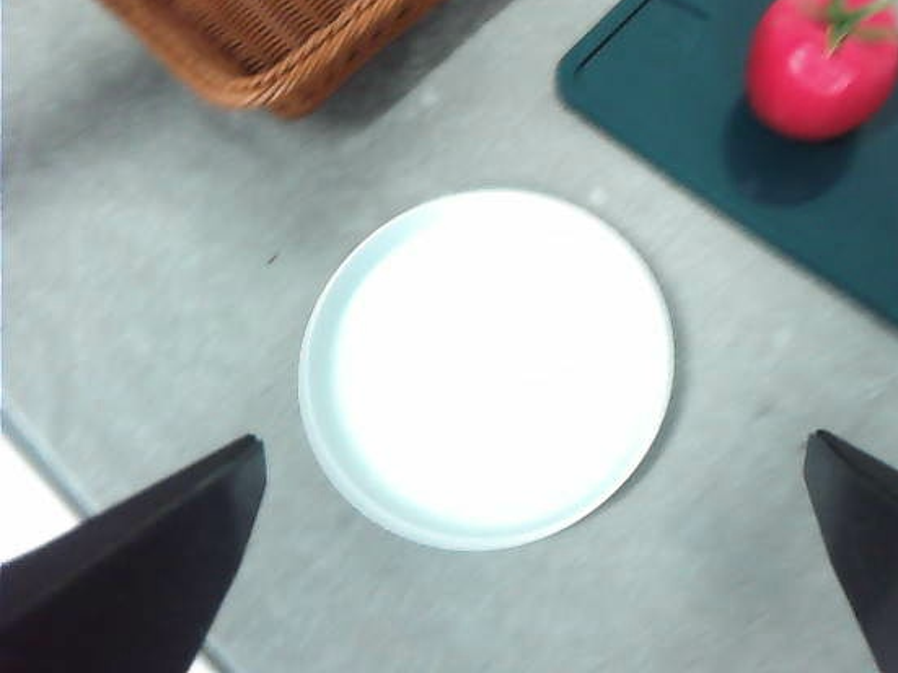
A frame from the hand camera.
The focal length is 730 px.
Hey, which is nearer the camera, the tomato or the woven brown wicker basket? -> The tomato, I think.
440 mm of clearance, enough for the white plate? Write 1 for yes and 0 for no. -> 1
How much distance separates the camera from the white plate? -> Around 386 mm.
